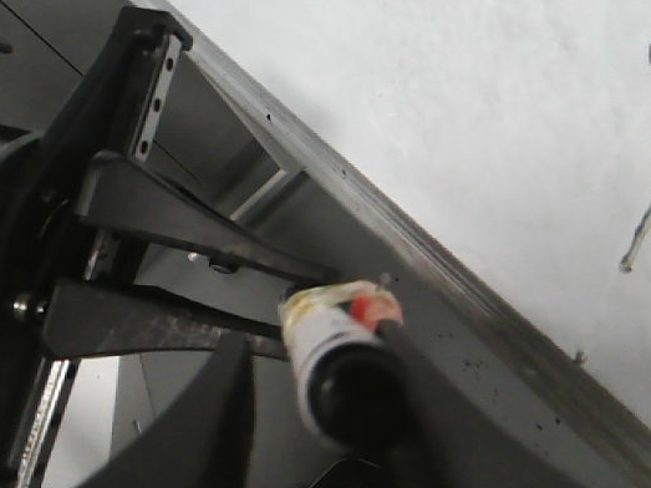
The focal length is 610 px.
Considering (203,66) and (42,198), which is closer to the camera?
(42,198)

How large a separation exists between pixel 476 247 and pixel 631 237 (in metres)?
0.059

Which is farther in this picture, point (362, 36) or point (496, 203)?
point (362, 36)

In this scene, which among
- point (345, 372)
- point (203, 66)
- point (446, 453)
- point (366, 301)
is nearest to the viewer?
point (446, 453)

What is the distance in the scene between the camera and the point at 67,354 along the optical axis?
17.3 centimetres

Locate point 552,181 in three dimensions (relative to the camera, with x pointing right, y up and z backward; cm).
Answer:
(7.6, 2.1, -20.7)

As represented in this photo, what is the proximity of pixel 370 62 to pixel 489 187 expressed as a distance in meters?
0.078

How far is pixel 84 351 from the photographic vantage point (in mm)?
172

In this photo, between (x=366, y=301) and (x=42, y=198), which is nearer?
(x=366, y=301)

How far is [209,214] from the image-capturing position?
174 millimetres

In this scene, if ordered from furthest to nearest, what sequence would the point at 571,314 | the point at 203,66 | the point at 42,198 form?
the point at 203,66 → the point at 571,314 → the point at 42,198

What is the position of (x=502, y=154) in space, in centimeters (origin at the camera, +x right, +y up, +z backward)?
(6.3, 3.2, -22.0)

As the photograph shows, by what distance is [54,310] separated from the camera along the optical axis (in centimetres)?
17.3

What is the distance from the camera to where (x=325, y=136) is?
296 mm

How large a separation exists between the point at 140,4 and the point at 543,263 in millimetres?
331

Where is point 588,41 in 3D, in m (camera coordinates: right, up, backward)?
(0.080, 0.062, -0.187)

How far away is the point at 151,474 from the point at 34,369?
0.438ft

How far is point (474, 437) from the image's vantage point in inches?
3.02

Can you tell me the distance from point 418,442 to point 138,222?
11.8 cm

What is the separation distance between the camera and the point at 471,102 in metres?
0.225

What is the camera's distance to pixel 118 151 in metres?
0.190

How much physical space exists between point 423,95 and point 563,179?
0.217ft

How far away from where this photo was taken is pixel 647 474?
203 mm
